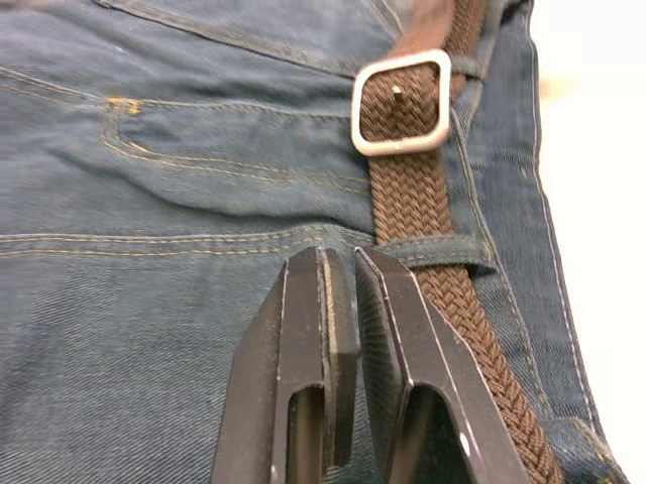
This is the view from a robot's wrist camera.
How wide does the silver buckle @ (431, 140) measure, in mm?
42 mm

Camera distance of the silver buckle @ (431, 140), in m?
0.168 m

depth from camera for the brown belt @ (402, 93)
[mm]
173 mm

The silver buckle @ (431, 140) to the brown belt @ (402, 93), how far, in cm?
2.5 cm

